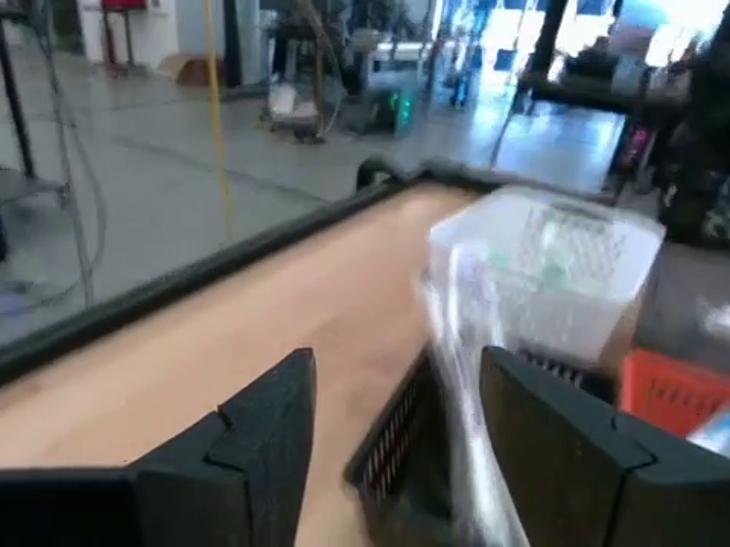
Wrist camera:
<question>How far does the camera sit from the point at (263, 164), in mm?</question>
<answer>3702mm</answer>
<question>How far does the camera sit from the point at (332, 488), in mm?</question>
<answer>264mm</answer>
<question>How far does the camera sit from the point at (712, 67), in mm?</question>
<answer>459mm</answer>
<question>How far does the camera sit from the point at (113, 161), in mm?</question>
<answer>3448mm</answer>
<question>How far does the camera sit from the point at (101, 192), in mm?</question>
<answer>2930mm</answer>
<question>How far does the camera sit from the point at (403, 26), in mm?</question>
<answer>5197mm</answer>
